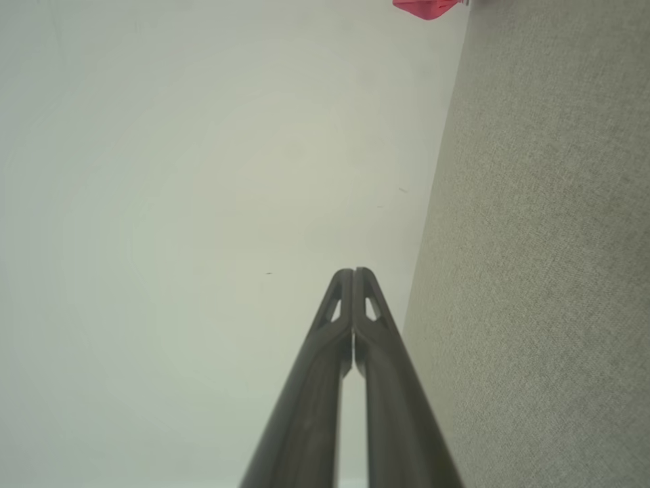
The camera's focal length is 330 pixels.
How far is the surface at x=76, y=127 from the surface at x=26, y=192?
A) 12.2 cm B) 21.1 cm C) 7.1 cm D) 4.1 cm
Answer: A) 12.2 cm
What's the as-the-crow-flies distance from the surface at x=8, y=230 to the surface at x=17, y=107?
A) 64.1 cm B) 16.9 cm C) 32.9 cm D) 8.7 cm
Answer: B) 16.9 cm
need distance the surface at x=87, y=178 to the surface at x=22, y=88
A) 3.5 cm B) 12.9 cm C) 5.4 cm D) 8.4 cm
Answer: B) 12.9 cm
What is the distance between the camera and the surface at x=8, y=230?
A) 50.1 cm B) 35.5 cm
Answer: A) 50.1 cm
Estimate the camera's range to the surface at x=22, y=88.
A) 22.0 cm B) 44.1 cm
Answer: B) 44.1 cm
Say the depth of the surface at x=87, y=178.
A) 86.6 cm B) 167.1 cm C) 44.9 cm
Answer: C) 44.9 cm
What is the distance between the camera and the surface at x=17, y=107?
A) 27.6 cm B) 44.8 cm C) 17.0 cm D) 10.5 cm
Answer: B) 44.8 cm
